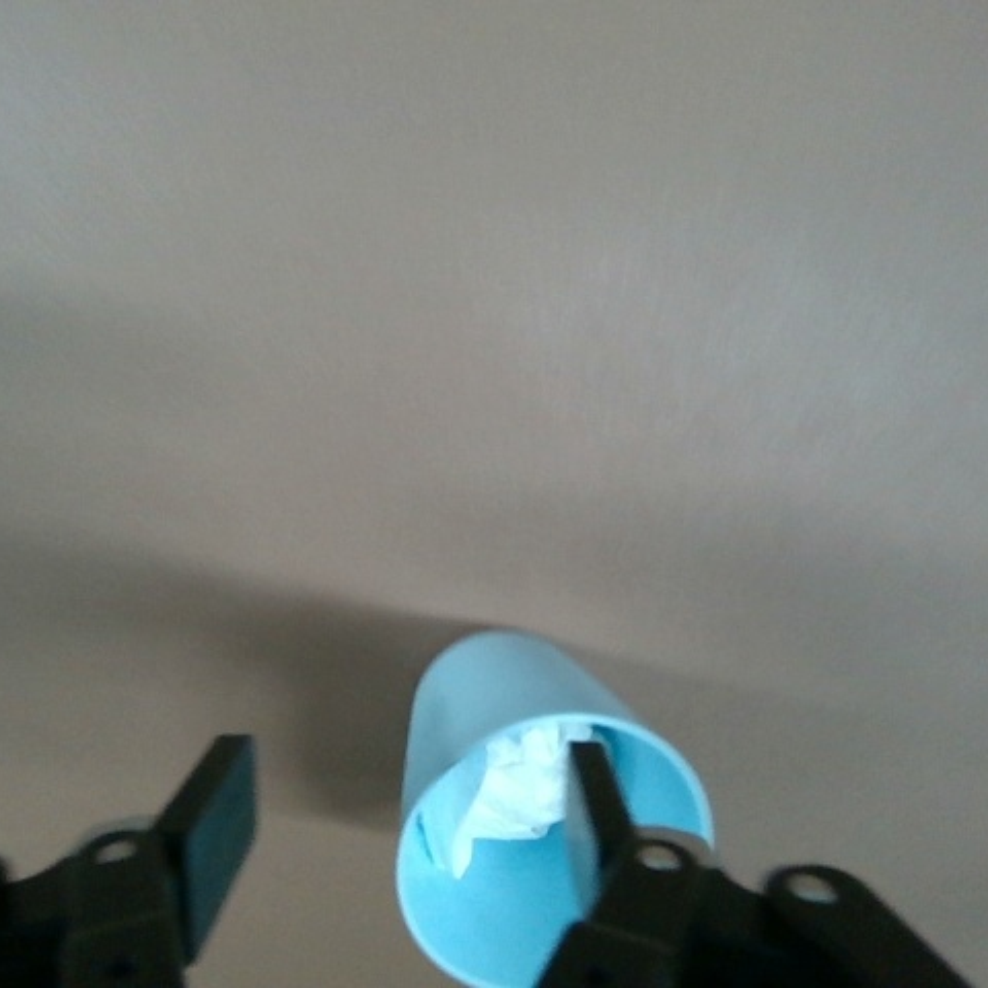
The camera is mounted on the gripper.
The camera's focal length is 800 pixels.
[request] Tell me which way, left or right, the TCP should go for the sky-blue cup. Tell me briefly.
[reply] To bring the tool in line with the sky-blue cup, nudge it right.
[request] From what the wrist cam shows, up or down to be dead-on the sky-blue cup? Tell me briefly.
[reply] In image space, the end effector points at the sky-blue cup after moving down.
